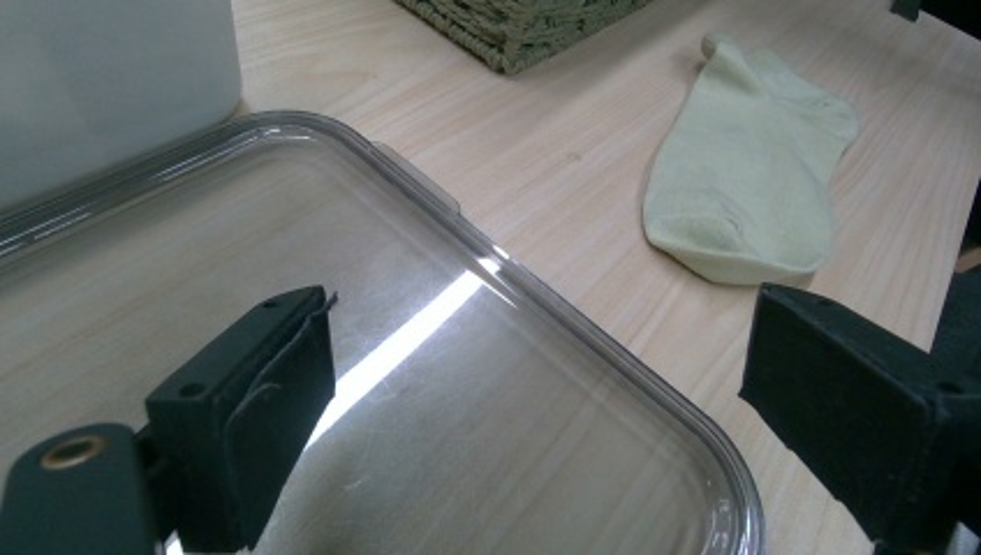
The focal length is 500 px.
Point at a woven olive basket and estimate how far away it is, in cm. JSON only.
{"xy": [512, 31], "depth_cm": 20.9}
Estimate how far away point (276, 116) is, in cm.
18.2
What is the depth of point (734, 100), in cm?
25.9
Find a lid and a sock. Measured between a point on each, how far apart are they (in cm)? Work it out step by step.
Lid: pixel (505, 442), depth: about 13.4 cm
Sock: pixel (736, 204), depth: about 21.1 cm
Gap across the image: about 12.5 cm
Depth gap = 21.1 - 13.4 = 7.7 cm
Distance = sqrt(gap across the image^2 + depth gap^2) = sqrt(12.5^2 + 7.7^2) = 14.7 cm
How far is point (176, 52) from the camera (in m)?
0.142
